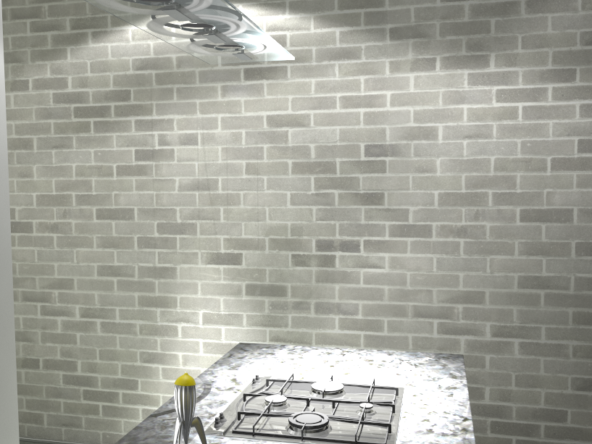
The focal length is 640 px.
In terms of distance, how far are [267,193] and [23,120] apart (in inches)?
64.1

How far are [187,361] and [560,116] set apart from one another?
97.0 inches

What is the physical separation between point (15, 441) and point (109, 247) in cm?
136

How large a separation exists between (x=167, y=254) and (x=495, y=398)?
201 cm

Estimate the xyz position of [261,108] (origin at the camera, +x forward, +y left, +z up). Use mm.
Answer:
(3617, 192, 639)

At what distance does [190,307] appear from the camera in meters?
3.78

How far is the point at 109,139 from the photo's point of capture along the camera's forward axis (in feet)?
12.6

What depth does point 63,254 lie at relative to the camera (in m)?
3.95

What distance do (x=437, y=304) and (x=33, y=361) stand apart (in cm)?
254

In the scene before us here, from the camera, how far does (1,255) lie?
2.70 m

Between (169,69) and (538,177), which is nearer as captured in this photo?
(538,177)

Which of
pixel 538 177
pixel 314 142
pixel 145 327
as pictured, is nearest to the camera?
pixel 538 177

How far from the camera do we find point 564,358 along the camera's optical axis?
3352 mm

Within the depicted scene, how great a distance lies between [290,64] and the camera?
3567 millimetres

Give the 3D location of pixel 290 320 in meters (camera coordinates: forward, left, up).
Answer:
(3.66, 0.03, -0.56)

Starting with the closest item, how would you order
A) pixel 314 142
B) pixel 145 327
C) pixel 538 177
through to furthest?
pixel 538 177
pixel 314 142
pixel 145 327

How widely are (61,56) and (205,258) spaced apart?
151 cm

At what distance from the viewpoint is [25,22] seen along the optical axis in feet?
12.8

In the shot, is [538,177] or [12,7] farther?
[12,7]

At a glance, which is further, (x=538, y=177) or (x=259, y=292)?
(x=259, y=292)

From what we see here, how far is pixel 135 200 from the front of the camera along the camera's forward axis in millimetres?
3818

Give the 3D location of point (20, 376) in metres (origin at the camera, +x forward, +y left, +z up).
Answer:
(4.07, 1.77, -0.99)

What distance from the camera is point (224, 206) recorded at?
3699 mm
